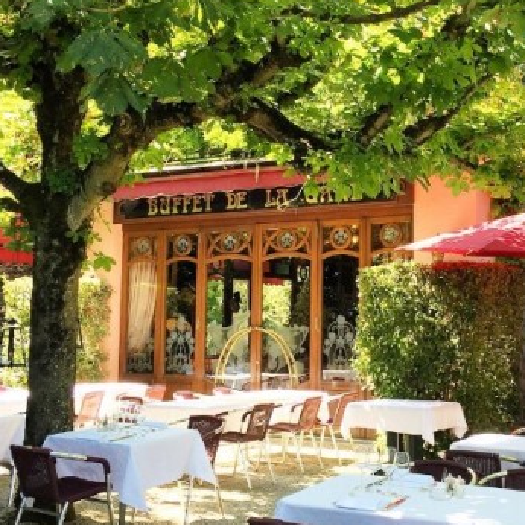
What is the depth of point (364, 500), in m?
4.662
